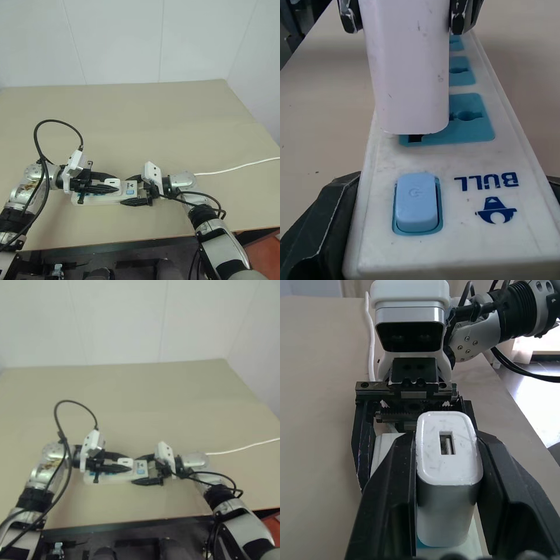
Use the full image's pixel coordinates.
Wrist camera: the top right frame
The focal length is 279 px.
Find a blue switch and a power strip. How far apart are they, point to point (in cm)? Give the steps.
Blue switch: pixel (415, 201), depth ≈ 7.2 cm
Power strip: pixel (448, 162), depth ≈ 8.6 cm
Offset across the image ≈ 1.4 cm
Depth offset = 8.6 - 7.2 = 1.4 cm
Straight-line distance = √(offset across the image² + depth offset²) = √(1.4² + 1.4²) = 2.0 cm
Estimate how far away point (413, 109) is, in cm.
8.3
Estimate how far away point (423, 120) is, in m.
0.085
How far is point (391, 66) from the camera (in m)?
0.074
